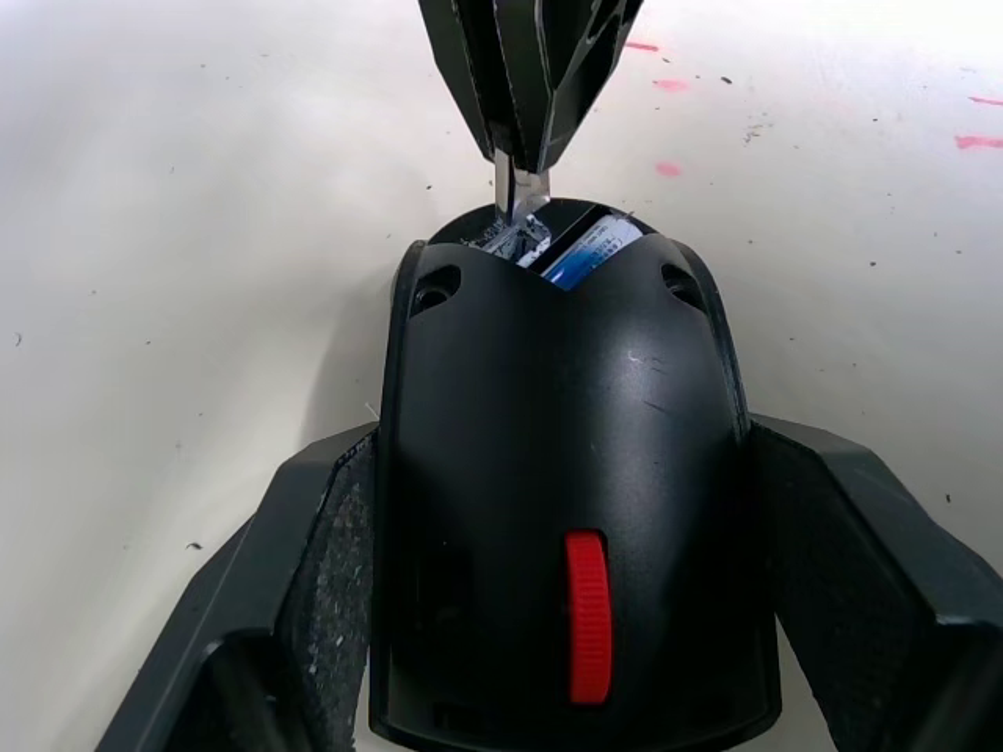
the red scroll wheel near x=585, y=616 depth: 0.075 meters.
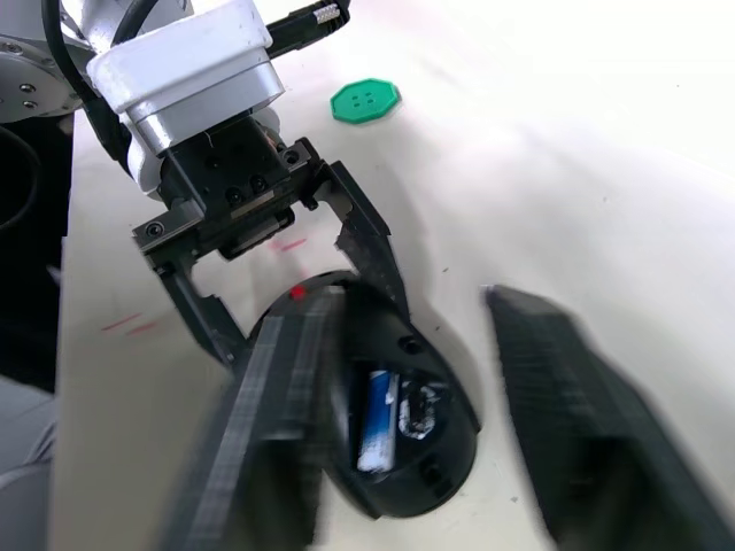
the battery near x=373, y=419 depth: 0.157 meters.
